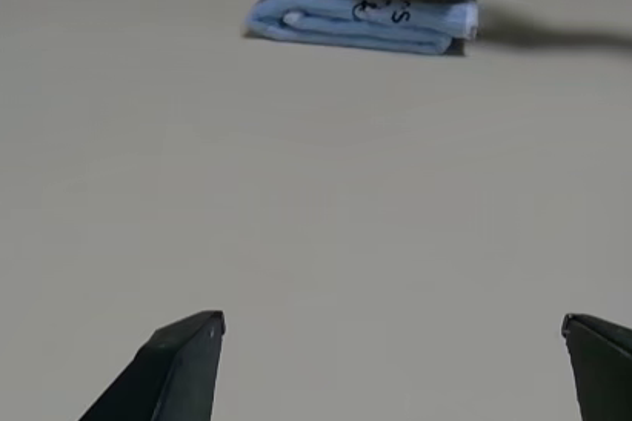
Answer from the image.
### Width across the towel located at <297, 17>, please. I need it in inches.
1.4 inches

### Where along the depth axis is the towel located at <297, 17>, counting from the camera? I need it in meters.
0.494 meters

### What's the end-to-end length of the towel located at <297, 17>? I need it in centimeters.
18.7 centimeters

